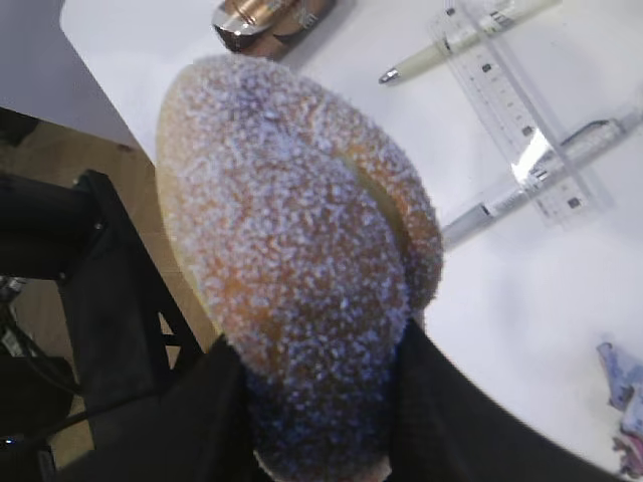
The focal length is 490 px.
Operator: camera distance: pixel 312,218 less than pixel 58,67?
Robot: Yes
Operator: Distance from camera: which is greater, pixel 220,47 or pixel 526,52?
Robot: Pixel 220,47
Operator: What's farther from the viewpoint: pixel 437,28 or pixel 11,145?
Robot: Pixel 11,145
Operator: what's the real distance pixel 437,28 to pixel 526,52
Robot: 64 mm
Operator: Has pixel 177,43 got more than 1000 mm of space between it and the camera?
Robot: No
